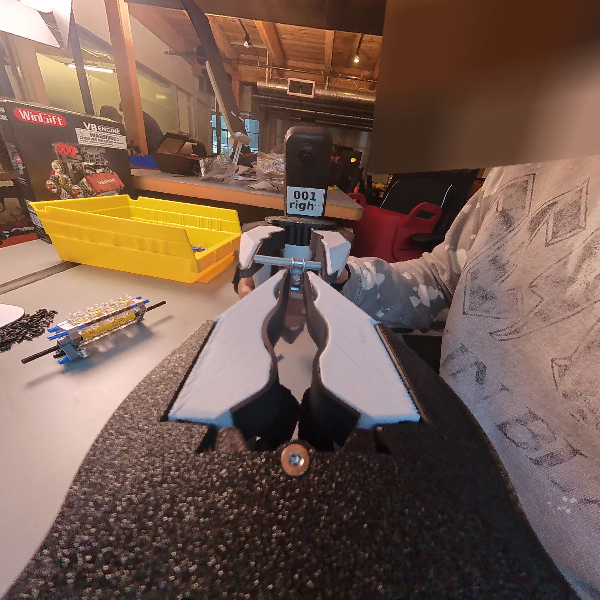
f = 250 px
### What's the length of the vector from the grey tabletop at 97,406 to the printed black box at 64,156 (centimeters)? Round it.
Roughly 56 centimeters

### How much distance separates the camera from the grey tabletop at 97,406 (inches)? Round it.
Roughly 9 inches

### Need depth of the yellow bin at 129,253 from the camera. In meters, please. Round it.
Roughly 0.44 meters

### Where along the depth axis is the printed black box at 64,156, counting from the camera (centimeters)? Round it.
Roughly 51 centimeters

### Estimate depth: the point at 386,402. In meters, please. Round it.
Roughly 0.07 meters

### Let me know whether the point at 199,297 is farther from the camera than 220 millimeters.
Yes

